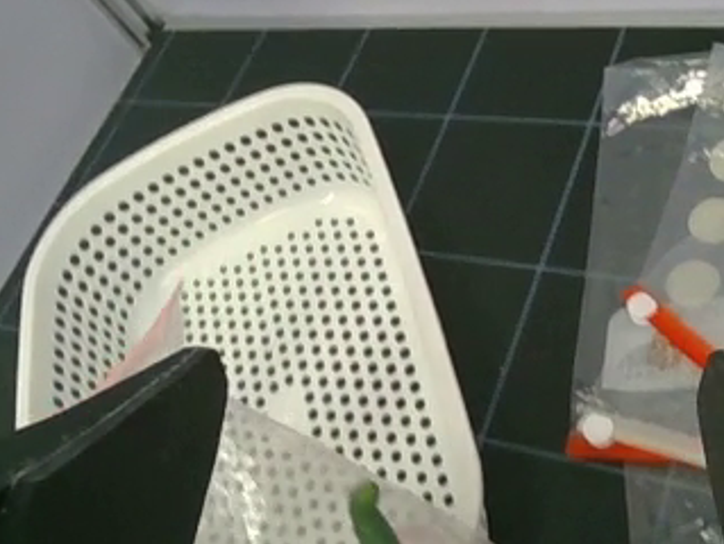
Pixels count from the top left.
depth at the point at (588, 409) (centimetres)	45
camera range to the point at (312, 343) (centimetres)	55
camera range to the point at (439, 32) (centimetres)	66
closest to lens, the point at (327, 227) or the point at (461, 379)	point at (461, 379)
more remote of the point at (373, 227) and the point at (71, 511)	point at (373, 227)
